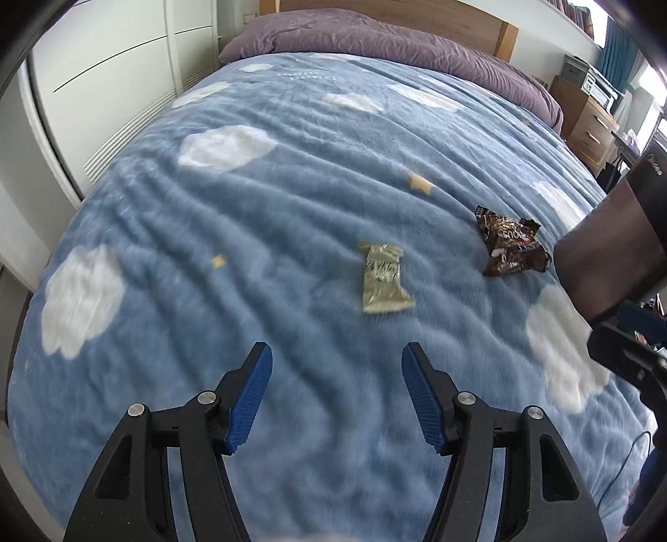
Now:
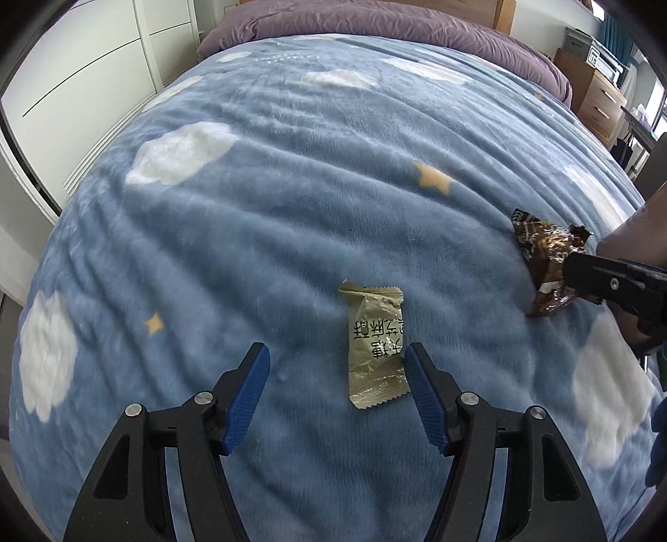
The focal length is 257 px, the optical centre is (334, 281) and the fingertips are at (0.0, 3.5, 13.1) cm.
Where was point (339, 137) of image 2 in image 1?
[354, 150]
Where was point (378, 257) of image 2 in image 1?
[380, 228]
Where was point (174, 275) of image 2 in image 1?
[234, 230]
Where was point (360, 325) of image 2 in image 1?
[369, 263]
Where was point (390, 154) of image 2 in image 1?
[391, 165]
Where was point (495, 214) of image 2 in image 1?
[463, 210]
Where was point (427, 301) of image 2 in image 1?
[412, 256]
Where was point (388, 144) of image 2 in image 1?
[390, 158]
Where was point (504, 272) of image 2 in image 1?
[466, 244]
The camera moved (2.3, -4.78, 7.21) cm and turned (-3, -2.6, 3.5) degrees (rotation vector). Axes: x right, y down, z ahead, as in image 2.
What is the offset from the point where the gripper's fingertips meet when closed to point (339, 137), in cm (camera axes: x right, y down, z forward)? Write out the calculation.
Same point in image 1: (354, 150)
Lens distortion: too large to triangulate
Estimated depth: about 20.1 cm
Right of the camera: about 0.4 cm
Down from the camera: about -12.7 cm
Offset = (right, down, depth) - fingertips = (0.4, -12.7, 20.1) - (0.0, 3.5, 13.1) = (0.4, -16.2, 7.0) cm
Between the fingers? no
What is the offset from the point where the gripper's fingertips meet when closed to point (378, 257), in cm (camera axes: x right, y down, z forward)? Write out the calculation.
Same point in image 1: (380, 228)
Lens distortion: small
Corrected for the turn = (380, 228) rotated by (3, 2.6, -3.5) degrees = (389, 210)
Disparity in y = 210 - 257 = -47 px
Pixels from centre = 210 - 281 = -71 px
Depth = (focal length * move down - pixels from centre * move ahead) / disparity = (257 * (-4.78) - (-71) * 7.21) / (-47) = (-1228.46 - (-511.91)) / (-47) = -716.55 / (-47) = 15.2 cm
Right of the camera = (x - centre x) * depth / focal length = (378 - 334) * 15.2 / 257 = 2.6 cm
Down from the camera = (y - centre y) * depth / focal length = (257 - 281) * 15.2 / 257 = -1.4 cm
Offset = (right, down, depth) - fingertips = (2.6, -1.4, 15.2) - (0.0, 3.5, 13.1) = (2.6, -4.9, 2.1) cm
Between the fingers? no
